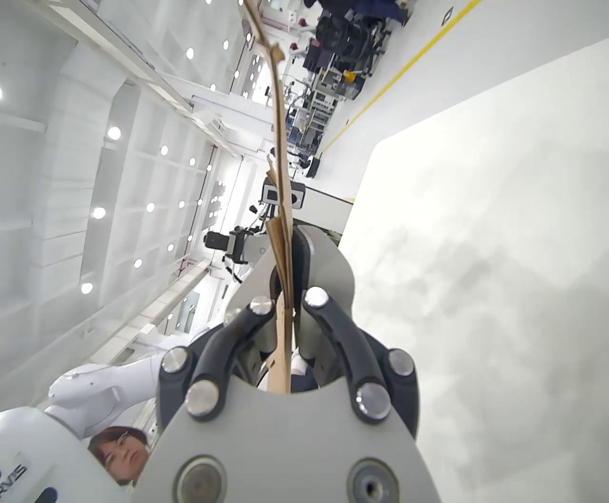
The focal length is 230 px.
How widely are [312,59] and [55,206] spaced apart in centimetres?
457.3

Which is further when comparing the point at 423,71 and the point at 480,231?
the point at 423,71

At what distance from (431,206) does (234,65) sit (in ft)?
22.199

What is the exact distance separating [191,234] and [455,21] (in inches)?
278.46

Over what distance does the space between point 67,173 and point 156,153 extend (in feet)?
5.862

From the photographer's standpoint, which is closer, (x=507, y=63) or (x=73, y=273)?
(x=507, y=63)

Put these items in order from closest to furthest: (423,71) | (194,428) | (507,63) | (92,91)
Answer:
(194,428), (507,63), (423,71), (92,91)

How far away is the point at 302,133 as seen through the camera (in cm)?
515.7

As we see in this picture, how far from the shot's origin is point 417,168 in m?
0.378

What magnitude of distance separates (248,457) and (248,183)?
7.160m

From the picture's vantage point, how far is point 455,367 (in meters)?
0.214

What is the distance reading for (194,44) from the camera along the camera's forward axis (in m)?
3.974

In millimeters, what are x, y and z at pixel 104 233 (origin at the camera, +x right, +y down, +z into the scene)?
(-3746, -217, 4358)

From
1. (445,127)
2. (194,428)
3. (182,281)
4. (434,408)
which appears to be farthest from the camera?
(182,281)

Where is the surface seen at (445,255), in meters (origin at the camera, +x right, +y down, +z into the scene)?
(0.184, 0.014, 0.269)

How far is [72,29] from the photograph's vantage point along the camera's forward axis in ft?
7.387

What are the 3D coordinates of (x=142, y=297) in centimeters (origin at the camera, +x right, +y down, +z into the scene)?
(-383.7, 135.9, 566.0)

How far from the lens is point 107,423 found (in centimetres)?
45.9

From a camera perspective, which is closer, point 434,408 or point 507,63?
point 434,408

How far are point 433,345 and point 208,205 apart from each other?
728.6cm

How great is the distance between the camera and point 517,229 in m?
0.189

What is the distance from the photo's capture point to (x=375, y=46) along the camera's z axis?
2.778m

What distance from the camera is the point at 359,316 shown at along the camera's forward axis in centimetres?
42.6
